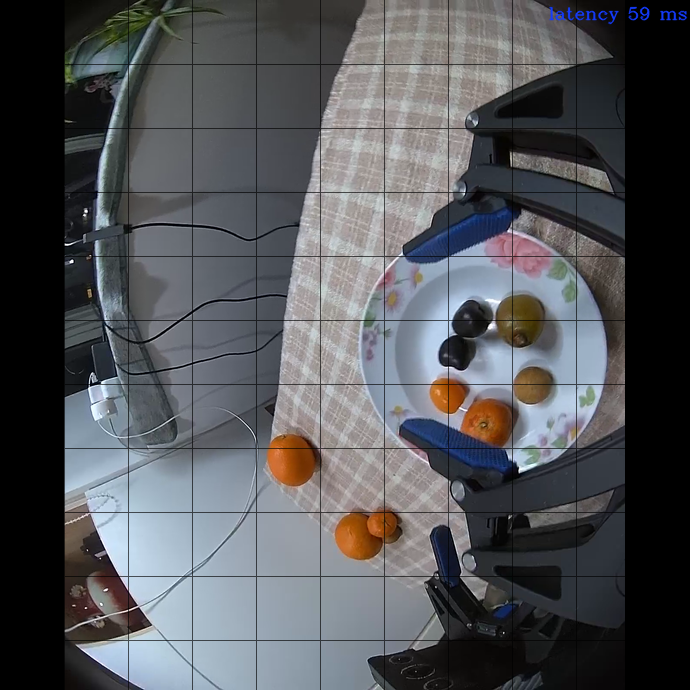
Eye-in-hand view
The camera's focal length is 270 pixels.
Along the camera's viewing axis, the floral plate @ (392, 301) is 18.5 cm out.
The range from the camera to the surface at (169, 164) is 23.3 cm.
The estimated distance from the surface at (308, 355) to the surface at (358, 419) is 9.0 cm.
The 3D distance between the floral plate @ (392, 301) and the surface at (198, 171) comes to 31.8 cm.
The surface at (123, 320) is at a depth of 28.0 cm.
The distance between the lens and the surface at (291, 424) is 36.0 cm.
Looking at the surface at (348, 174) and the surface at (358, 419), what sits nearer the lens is the surface at (348, 174).
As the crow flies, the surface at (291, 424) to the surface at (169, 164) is 39.7 cm.
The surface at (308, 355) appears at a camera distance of 29.6 cm.
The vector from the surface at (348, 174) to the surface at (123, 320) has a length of 33.7 cm.
